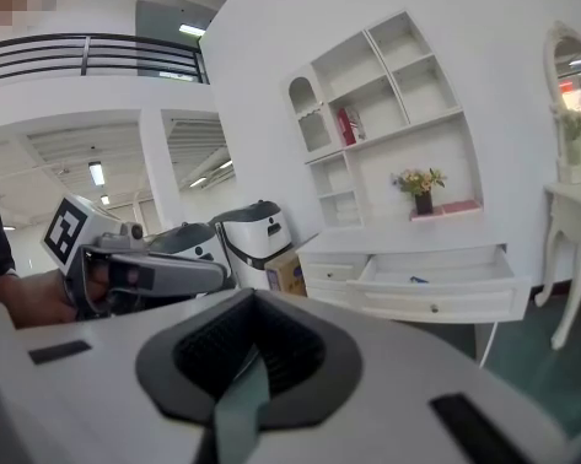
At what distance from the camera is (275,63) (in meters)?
1.269

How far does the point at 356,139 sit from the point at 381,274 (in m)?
0.806

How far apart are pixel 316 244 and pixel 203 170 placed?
4691 millimetres

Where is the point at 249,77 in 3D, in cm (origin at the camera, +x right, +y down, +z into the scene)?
(-37.2, -157.5, 147.4)

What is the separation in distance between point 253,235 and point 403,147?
121.4cm

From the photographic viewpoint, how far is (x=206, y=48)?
5.282ft

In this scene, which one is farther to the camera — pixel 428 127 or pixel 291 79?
pixel 291 79

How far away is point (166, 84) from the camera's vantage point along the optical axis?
1.364 meters

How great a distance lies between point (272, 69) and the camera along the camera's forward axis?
1.312m

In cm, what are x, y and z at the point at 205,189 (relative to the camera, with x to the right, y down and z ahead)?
(-272.3, -132.9, 545.5)

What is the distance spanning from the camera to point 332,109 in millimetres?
1037

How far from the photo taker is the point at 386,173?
3.944 ft

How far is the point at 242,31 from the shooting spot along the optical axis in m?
1.263

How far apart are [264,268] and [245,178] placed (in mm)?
1155

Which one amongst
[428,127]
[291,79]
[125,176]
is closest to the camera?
[428,127]

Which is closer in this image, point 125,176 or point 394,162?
point 394,162

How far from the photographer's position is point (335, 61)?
976 millimetres

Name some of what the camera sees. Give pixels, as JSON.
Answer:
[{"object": "drawer", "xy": [440, 275]}]
